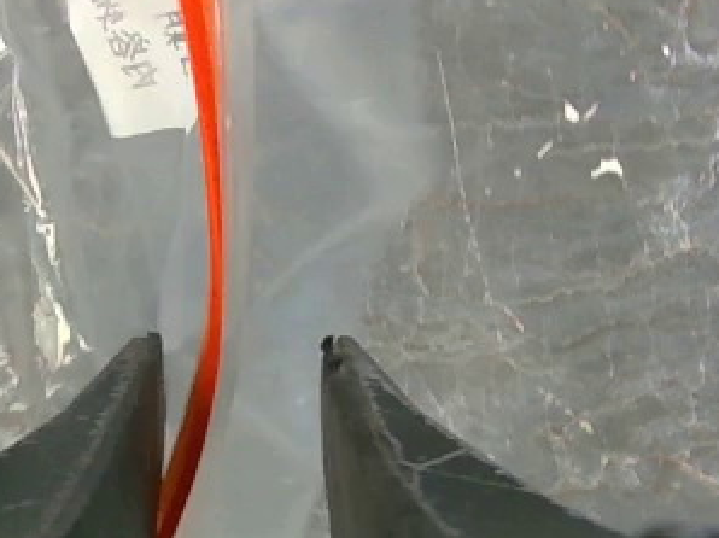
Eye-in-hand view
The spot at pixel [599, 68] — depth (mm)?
353
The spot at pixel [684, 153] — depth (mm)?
340
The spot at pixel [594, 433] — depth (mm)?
310
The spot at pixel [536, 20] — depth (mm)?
362
